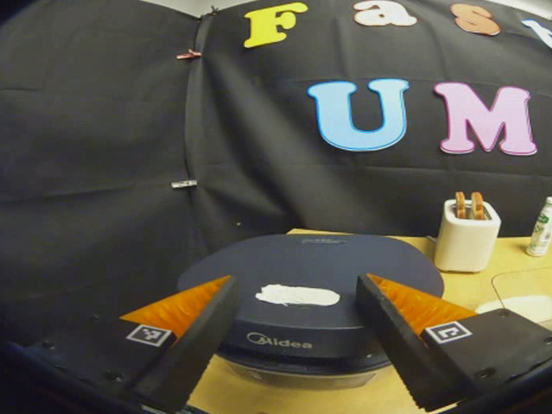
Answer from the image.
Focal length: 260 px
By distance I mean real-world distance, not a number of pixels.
| Distance (the spot at pixel x=357, y=70, the spot at pixel x=259, y=93) | 36.5 centimetres |
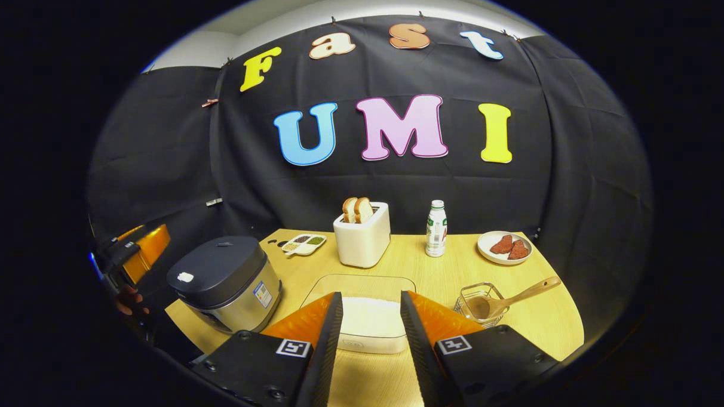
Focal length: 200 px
| Distance (the rice tray at x=368, y=324, the spot at pixel x=489, y=132) | 89.6 centimetres |
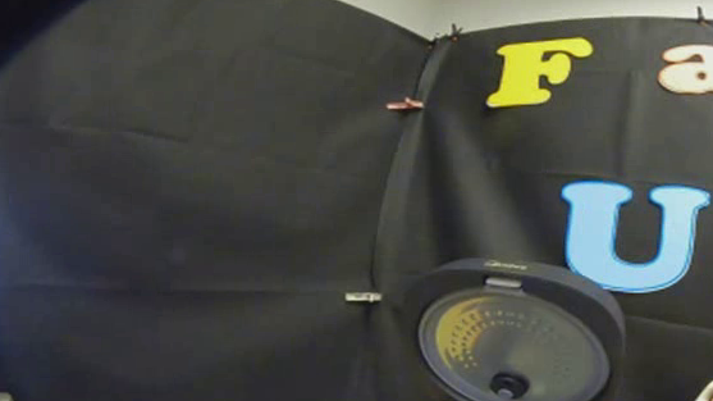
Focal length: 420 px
| Distance (the spot at pixel x=321, y=378, the spot at pixel x=681, y=196) | 110.8 centimetres |
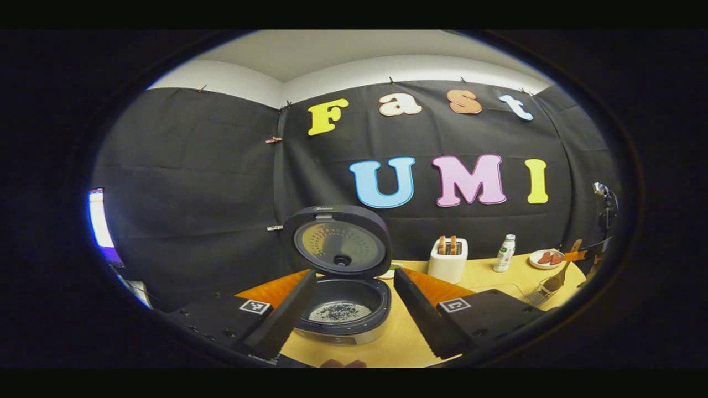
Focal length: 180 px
| Distance (the spot at pixel x=464, y=100, the rice cooker at x=341, y=301) | 119.9 centimetres |
